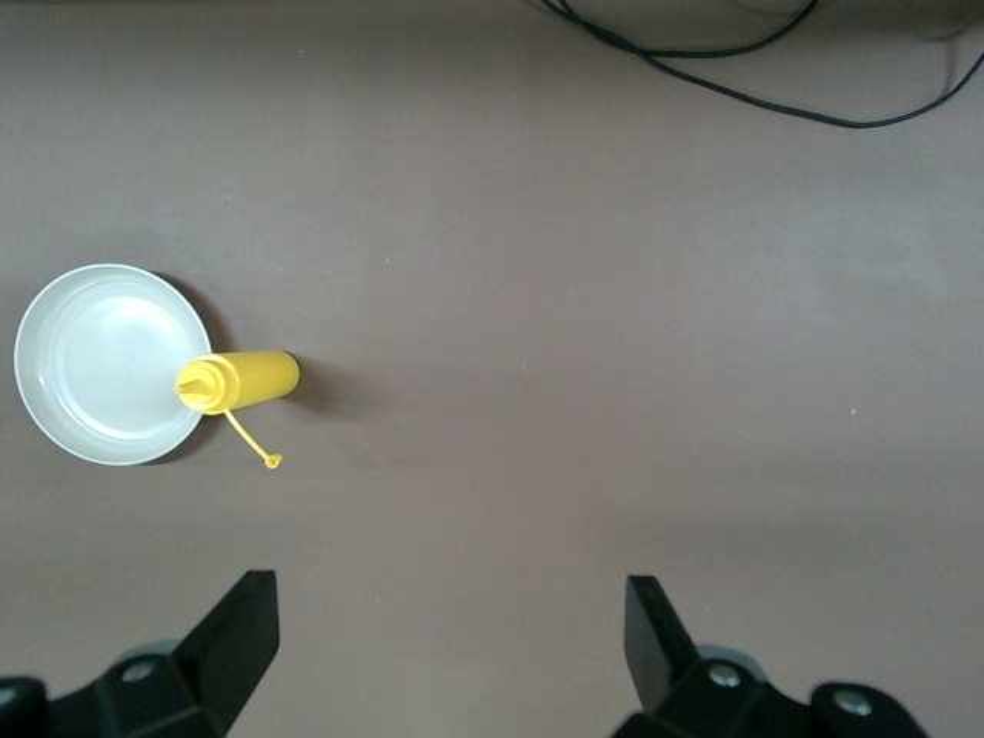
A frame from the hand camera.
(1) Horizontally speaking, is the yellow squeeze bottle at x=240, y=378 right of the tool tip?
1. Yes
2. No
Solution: 2
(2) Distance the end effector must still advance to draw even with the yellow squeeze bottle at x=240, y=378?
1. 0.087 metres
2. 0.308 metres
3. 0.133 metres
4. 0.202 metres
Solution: 2
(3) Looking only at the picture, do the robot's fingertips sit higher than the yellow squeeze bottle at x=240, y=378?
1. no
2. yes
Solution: 1
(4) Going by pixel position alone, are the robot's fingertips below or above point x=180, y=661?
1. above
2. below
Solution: 1
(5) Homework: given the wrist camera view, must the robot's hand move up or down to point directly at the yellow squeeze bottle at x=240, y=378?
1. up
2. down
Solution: 1
